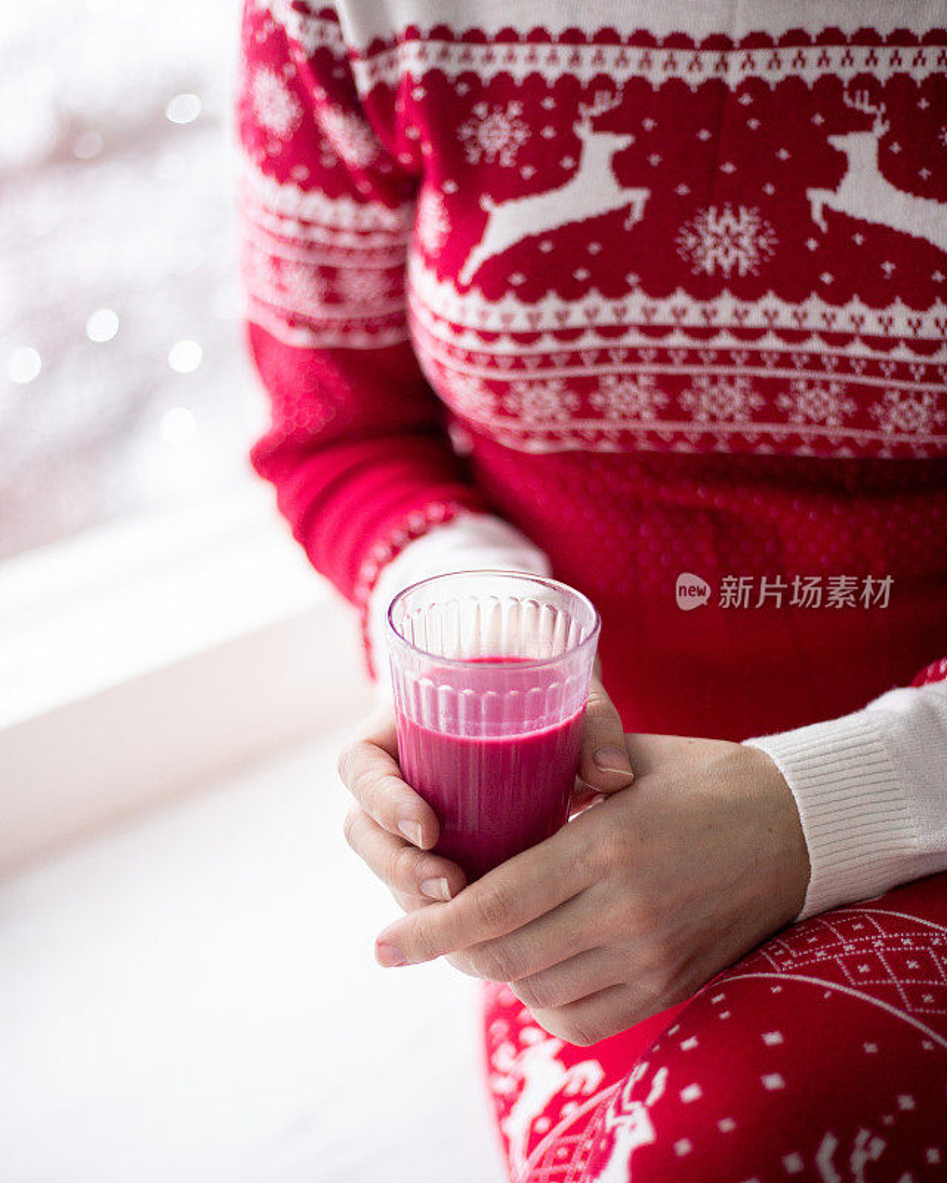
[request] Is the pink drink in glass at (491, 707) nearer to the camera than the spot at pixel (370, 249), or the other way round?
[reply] The pink drink in glass at (491, 707)
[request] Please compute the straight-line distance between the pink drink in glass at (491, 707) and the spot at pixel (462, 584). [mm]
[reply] ~68 millimetres
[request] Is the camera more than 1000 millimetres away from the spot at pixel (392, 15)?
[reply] No
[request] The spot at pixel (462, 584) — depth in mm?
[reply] ~668 millimetres
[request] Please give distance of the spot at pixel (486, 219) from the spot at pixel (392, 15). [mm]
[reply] ~90 millimetres
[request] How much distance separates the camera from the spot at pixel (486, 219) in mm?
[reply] ~710 millimetres
